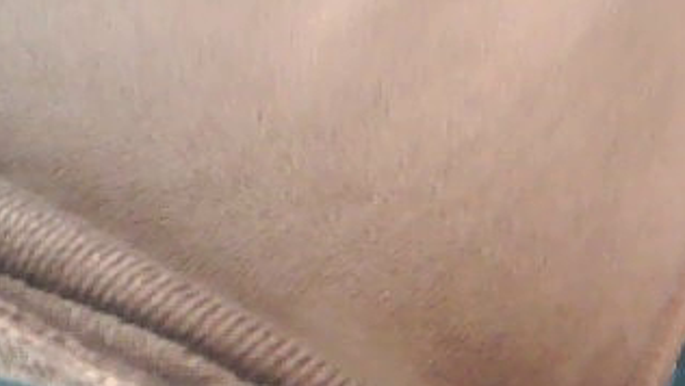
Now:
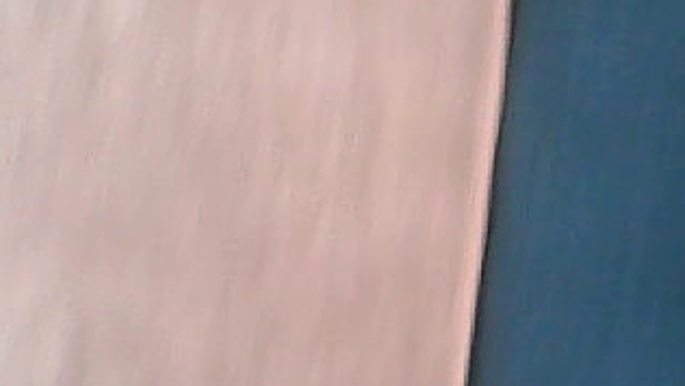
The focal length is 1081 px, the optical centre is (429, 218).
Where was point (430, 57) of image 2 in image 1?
out of view
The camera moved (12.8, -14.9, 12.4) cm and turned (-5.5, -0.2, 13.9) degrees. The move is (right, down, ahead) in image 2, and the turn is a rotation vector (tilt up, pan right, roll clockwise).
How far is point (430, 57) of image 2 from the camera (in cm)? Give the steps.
Match in image 1: out of view, so can't triangulate
Depth by eye ≈ 26.8 cm
